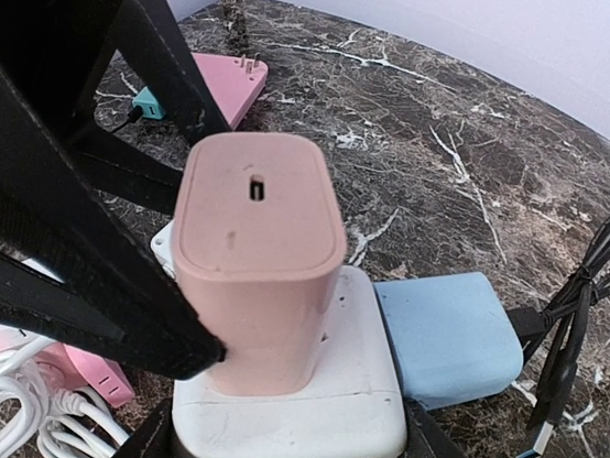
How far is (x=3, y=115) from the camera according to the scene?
0.112 ft

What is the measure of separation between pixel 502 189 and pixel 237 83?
29.6cm

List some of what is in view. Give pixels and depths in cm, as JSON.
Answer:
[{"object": "pink plug", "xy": [258, 262], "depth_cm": 5.4}, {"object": "white cube", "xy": [300, 415], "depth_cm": 7.6}]

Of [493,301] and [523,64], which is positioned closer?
[493,301]

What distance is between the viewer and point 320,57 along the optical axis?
18.16 inches

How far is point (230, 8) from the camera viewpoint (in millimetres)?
568

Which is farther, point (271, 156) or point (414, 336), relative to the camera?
point (414, 336)

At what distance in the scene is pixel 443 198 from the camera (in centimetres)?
33.0

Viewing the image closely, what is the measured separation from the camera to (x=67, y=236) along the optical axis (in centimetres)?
4.1

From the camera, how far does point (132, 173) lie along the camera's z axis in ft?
0.325

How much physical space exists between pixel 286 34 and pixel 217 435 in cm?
54.0

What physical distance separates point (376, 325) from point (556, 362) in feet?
0.252

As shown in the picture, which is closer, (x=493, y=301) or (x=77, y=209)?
(x=77, y=209)

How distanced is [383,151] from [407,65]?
0.566 ft

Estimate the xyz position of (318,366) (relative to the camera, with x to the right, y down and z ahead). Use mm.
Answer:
(3, 32, 83)

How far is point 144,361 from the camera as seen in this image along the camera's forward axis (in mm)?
61

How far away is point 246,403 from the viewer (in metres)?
0.076

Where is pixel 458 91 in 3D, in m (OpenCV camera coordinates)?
(0.192, -0.169, 0.422)
